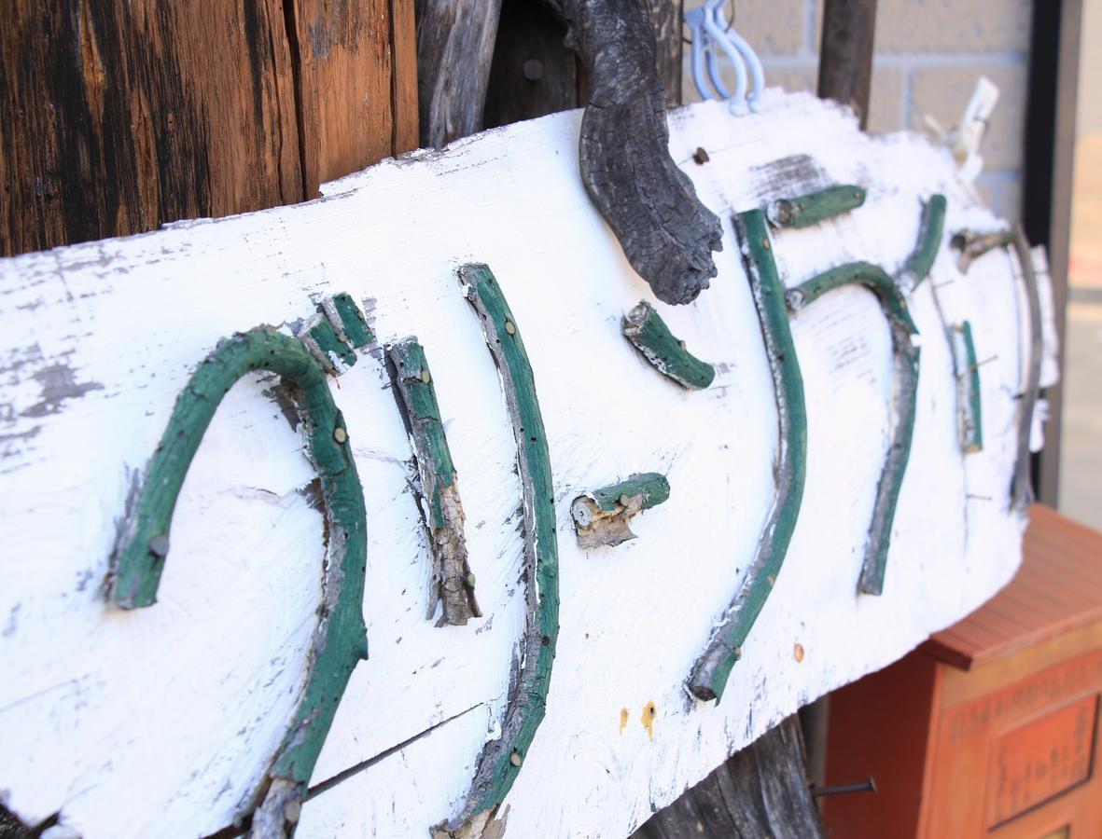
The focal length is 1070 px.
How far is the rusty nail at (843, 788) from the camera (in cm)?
107.6
